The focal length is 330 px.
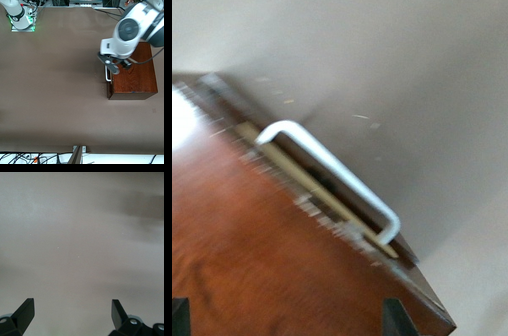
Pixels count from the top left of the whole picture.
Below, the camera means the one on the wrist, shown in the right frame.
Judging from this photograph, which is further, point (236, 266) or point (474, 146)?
point (474, 146)

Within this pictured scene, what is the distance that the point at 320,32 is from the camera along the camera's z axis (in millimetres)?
419

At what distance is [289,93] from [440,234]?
0.315 m

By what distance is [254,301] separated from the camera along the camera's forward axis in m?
0.272

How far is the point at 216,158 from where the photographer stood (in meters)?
0.235

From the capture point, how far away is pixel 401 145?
47.6cm

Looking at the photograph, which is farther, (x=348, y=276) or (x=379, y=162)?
(x=379, y=162)

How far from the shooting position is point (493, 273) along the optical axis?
1.847 feet

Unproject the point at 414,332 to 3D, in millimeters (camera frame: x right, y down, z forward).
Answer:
(27, 59, 118)

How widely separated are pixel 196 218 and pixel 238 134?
7.3cm

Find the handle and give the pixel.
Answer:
(336, 165)

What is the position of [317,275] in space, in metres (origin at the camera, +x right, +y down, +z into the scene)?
(-0.019, 0.092, 0.274)

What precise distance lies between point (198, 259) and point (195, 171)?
76mm

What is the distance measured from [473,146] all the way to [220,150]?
1.253 ft

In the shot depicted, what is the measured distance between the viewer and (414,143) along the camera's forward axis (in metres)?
0.478

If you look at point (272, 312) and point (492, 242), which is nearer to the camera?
point (272, 312)

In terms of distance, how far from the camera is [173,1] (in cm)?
38.3

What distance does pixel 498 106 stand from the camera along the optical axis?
0.483 metres
